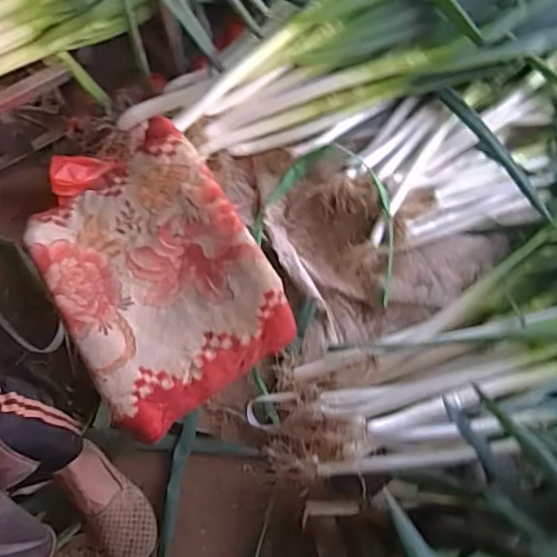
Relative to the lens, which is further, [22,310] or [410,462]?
[22,310]

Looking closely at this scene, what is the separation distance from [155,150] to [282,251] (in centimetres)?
28.5

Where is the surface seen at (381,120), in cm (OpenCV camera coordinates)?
(19.9, -30.5, 108.3)

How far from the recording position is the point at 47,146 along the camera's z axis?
1.12m

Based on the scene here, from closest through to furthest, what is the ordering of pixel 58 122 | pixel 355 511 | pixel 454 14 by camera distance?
pixel 355 511
pixel 454 14
pixel 58 122

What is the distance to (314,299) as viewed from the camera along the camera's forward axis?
100.6 cm

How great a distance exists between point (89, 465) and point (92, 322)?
24.6 centimetres

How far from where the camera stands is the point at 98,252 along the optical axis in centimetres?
85.1

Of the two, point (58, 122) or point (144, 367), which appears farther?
point (58, 122)

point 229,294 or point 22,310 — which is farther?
point 22,310

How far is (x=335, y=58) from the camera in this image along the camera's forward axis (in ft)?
3.39

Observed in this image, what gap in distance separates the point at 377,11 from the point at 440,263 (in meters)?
0.46

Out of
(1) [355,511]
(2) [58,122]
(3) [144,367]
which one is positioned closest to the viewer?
(3) [144,367]

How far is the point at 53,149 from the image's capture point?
1.12 m

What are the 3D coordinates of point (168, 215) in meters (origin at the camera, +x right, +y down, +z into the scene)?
(-0.168, -0.097, 0.863)

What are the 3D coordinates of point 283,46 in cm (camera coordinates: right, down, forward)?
(1.0, -42.0, 101.8)

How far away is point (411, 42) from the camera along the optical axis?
1.02 metres

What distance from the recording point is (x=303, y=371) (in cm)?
98.7

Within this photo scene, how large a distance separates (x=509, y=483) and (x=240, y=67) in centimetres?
80.0

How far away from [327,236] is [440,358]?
1.000ft

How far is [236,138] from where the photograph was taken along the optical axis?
3.502ft

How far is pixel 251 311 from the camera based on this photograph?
32.71 inches

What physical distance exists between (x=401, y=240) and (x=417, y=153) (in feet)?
0.54
